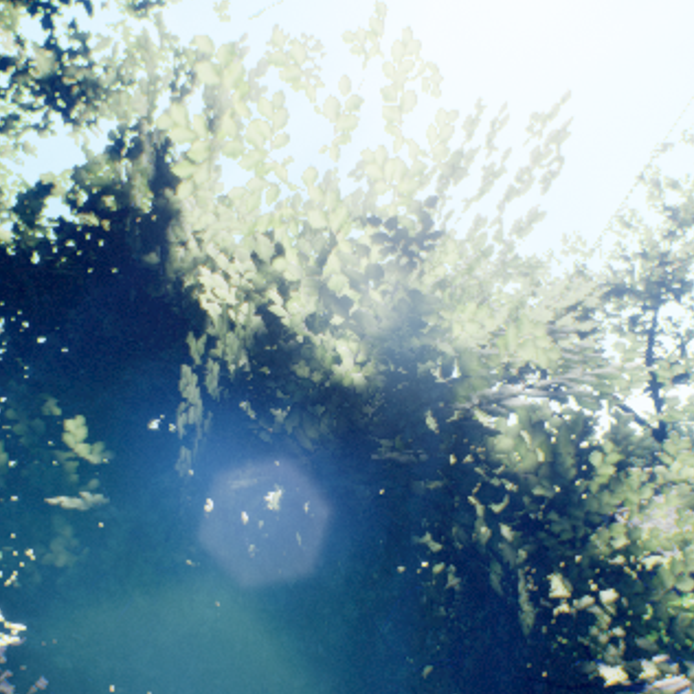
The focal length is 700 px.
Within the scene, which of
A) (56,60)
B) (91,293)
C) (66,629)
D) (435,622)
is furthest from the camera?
(56,60)

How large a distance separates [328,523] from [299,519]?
0.17 m

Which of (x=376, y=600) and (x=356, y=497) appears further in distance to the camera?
(x=356, y=497)

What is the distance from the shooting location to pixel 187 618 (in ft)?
7.99

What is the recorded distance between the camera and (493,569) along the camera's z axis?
2.72 metres

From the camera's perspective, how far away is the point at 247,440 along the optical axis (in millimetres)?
2347

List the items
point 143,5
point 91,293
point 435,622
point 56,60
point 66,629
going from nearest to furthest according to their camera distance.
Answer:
point 66,629 → point 435,622 → point 91,293 → point 56,60 → point 143,5

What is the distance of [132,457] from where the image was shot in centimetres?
336

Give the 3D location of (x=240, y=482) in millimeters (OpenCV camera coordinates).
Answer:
(-366, 463, 2343)

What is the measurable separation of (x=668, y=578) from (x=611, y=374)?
3.27 ft

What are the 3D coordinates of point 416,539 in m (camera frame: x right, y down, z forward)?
(0.29, 0.83, 2.96)

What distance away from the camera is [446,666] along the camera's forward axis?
234cm

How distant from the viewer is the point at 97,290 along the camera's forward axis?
11.3 ft

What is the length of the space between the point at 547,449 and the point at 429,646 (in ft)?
3.18

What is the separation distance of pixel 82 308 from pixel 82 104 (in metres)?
6.61

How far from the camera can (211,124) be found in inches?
164

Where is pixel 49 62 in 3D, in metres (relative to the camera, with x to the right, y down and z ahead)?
(-3.43, -3.23, 8.14)

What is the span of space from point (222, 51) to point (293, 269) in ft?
2.14

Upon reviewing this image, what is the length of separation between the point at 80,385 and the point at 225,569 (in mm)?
1499

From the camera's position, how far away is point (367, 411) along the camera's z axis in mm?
2555

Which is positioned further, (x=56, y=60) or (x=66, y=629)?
(x=56, y=60)

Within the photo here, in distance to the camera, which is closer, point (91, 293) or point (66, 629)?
point (66, 629)

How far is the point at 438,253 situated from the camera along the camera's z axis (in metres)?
2.55
